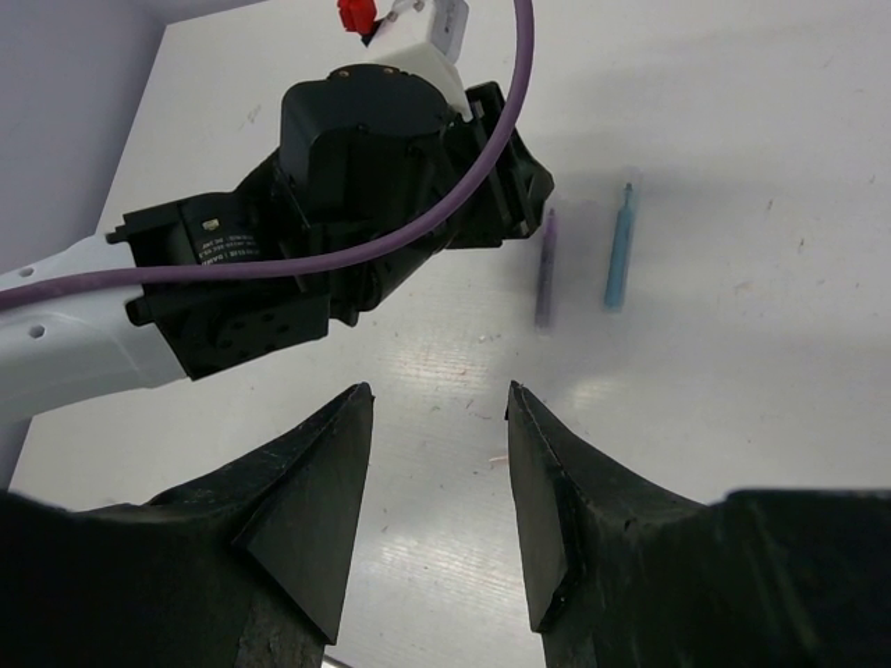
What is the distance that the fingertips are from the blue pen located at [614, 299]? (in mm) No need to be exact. 300 mm.
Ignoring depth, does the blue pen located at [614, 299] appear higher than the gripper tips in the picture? Yes.
